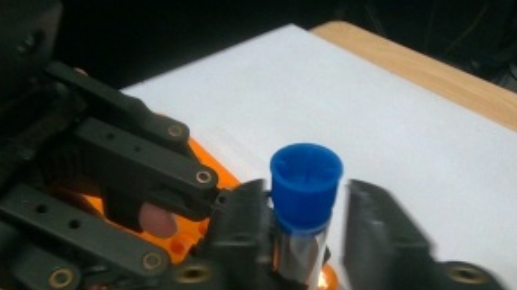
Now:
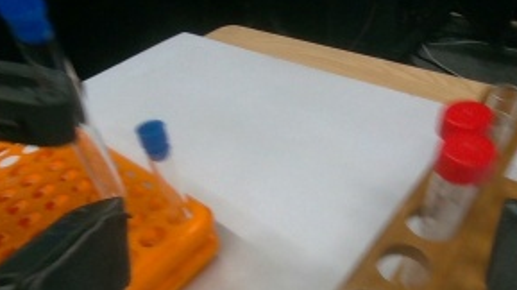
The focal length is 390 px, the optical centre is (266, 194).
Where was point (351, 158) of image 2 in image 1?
[478, 221]
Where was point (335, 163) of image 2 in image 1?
[459, 224]
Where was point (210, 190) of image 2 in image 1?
hidden
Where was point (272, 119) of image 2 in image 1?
[387, 151]
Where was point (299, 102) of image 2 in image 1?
[419, 136]
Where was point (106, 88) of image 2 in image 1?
[208, 79]
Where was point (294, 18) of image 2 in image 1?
[391, 8]
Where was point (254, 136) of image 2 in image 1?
[367, 170]
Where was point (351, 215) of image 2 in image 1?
out of view
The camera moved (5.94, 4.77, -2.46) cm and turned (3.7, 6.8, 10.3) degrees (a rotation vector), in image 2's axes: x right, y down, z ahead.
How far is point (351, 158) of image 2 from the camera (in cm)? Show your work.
In image 1: (478, 221)
Lens distortion: small
With the camera's turn undone = (478, 221) rotated by (-3.7, -6.8, -10.3) degrees = (426, 212)
Parallax in x = 426 - 351 = 75 px
Pixels from centre = 426 - 266 = 160 px
Depth = (focal length * move right - pixels from centre * move ahead) / parallax = (390 * 5.94 - 160 * (-2.46)) / 75 = (2316.6 - (-393.6)) / 75 = 2710.2 / 75 = 36.1 cm
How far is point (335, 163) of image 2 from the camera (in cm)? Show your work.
In image 1: (459, 224)
Lens distortion: small
With the camera's turn undone = (459, 224) rotated by (-3.7, -6.8, -10.3) degrees = (409, 218)
Parallax in x = 409 - 335 = 74 px
Pixels from centre = 409 - 266 = 143 px
Depth = (focal length * move right - pixels from centre * move ahead) / parallax = (390 * 5.94 - 143 * (-2.46)) / 74 = (2316.6 - (-351.78)) / 74 = 2668.38 / 74 = 36.1 cm
